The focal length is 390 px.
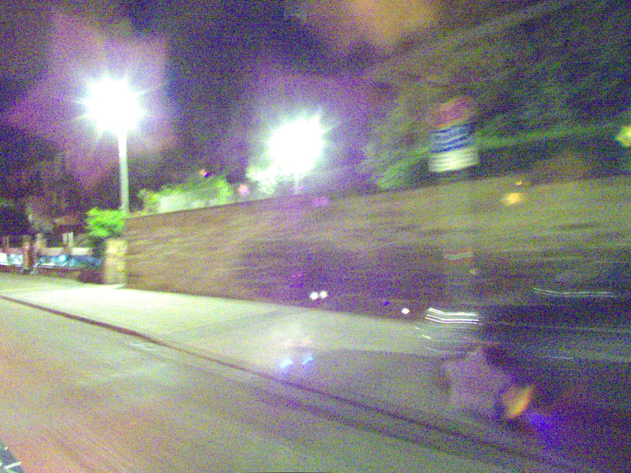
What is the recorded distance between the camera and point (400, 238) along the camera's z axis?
7.78 meters

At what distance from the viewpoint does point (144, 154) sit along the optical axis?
1021 inches

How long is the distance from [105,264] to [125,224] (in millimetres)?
2489

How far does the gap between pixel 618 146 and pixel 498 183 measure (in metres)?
2.24

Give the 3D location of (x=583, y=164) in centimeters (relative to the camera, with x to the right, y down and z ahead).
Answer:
(482, -127, 738)

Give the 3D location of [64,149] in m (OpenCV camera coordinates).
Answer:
(-18.83, -6.33, 28.46)

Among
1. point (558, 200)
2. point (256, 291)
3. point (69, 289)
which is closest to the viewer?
point (558, 200)

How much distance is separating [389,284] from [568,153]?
4.00 meters

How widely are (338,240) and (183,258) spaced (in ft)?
16.7

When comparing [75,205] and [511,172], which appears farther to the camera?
[75,205]

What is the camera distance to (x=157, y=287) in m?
11.7

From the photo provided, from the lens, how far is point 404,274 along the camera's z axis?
7708 millimetres

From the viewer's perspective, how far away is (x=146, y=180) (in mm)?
25975

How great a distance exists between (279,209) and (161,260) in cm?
454

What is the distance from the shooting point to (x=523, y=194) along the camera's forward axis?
21.9 feet

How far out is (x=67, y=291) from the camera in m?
11.2

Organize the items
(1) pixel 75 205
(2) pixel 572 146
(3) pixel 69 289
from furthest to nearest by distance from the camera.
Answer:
(1) pixel 75 205 > (3) pixel 69 289 > (2) pixel 572 146

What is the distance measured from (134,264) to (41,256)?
9.94 m

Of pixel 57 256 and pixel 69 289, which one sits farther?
pixel 57 256

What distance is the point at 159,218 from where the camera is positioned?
1170 cm

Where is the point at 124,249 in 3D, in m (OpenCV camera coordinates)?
(-6.38, 0.42, 12.76)

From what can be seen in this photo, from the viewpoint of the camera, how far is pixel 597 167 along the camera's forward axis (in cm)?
734

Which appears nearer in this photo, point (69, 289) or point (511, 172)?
point (511, 172)
